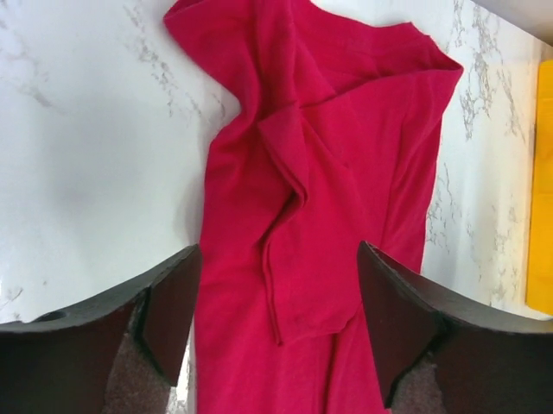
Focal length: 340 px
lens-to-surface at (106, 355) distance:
67 mm
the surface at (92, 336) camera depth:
62 mm
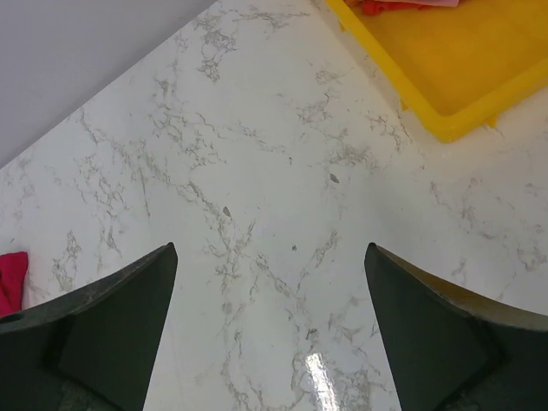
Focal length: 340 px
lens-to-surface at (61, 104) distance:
574 mm
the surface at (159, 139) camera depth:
469 mm
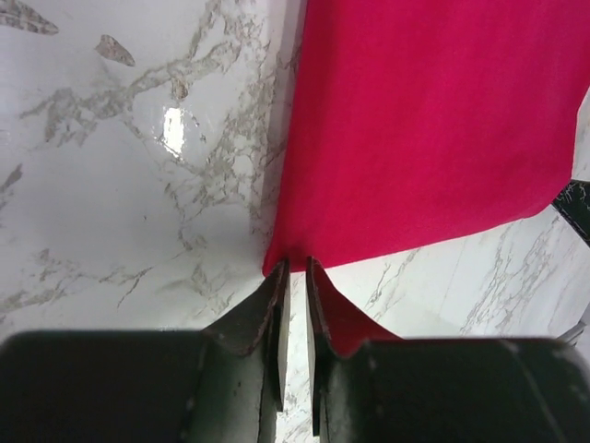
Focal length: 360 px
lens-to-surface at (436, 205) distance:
192 mm
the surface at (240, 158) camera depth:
125 mm
